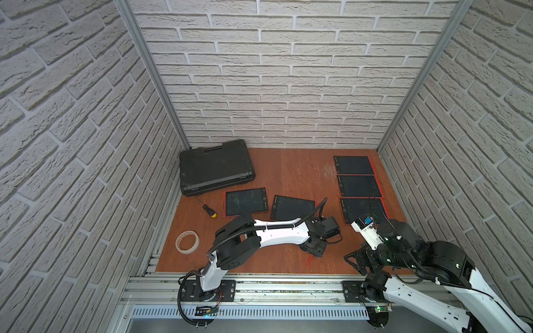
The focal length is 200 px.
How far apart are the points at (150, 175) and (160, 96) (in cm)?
38.3
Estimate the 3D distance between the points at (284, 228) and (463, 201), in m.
0.67
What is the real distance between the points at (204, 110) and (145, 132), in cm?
31.6
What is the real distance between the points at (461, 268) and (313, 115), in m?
0.86
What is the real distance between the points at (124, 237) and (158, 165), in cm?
34.8
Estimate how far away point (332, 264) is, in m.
0.82
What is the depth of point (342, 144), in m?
1.26
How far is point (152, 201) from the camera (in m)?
0.92
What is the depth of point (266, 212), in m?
0.97
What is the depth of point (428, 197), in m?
0.88
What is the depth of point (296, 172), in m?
1.12
